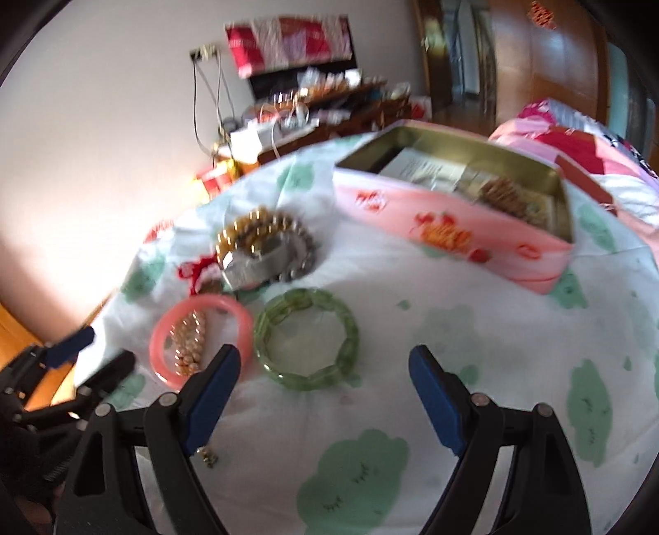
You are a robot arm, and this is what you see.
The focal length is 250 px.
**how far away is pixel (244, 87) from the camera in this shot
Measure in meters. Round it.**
1.11 meters

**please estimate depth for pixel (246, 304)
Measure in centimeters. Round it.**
17 centimeters

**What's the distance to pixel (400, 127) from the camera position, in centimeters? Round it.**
24 centimeters

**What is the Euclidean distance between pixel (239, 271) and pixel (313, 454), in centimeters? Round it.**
12 centimeters

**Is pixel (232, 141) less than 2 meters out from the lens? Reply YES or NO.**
YES

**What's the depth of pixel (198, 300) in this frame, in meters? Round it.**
0.17 meters

